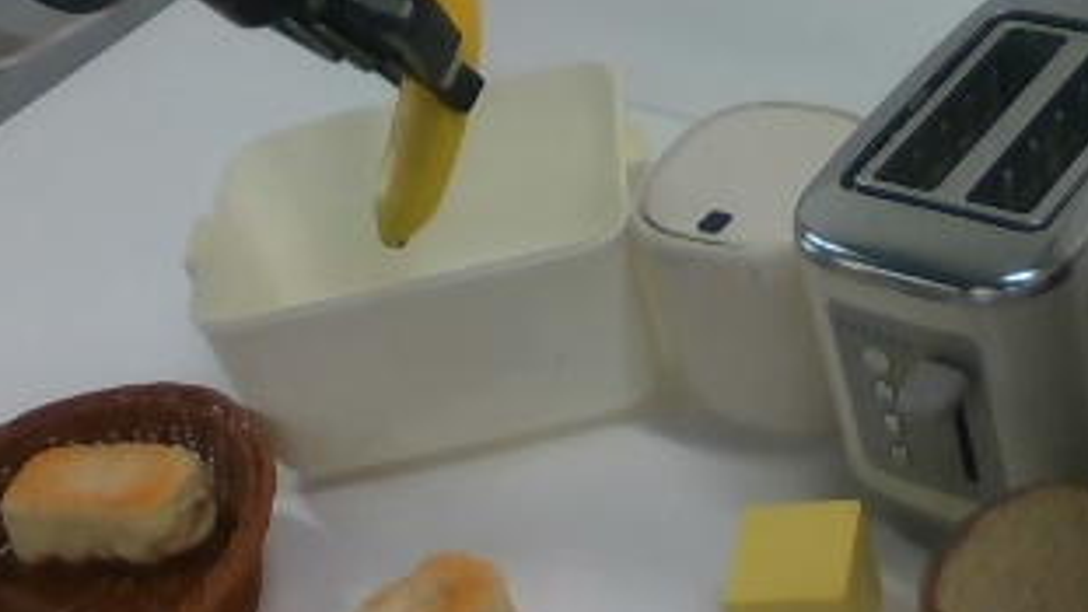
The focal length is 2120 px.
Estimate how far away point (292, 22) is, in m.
1.049
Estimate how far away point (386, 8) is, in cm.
101.1
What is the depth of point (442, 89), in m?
1.087
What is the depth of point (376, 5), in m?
1.014
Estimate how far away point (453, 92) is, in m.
1.087
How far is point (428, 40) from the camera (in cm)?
103.1
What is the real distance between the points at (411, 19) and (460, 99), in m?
0.093
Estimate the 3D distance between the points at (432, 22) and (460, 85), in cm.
6.5
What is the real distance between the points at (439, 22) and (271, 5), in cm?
8.3
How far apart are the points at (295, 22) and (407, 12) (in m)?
0.074
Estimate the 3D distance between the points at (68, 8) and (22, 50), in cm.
3.9
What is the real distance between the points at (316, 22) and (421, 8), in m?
0.056
